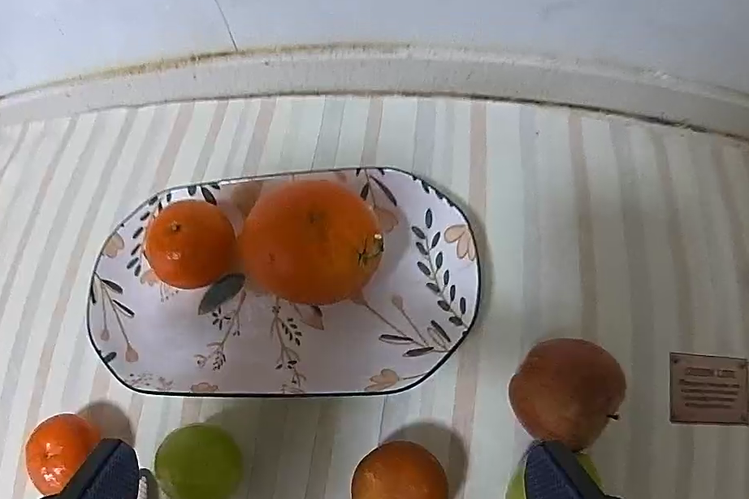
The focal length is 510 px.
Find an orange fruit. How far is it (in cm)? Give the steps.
Location: (308, 241)
Edge pixels: (251, 211), (373, 272)
Apparent size = sqrt((373 - 251)^2 + (272 - 211)^2) = 136 px
Real size ≈ 7.9 cm
Depth = focal length * real size / apparent size = 510 * 7.9 / 136 = 29.6 cm
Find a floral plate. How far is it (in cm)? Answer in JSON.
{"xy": [227, 336], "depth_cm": 33.9}
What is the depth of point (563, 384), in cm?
24.5
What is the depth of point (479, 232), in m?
0.342
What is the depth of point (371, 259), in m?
0.286
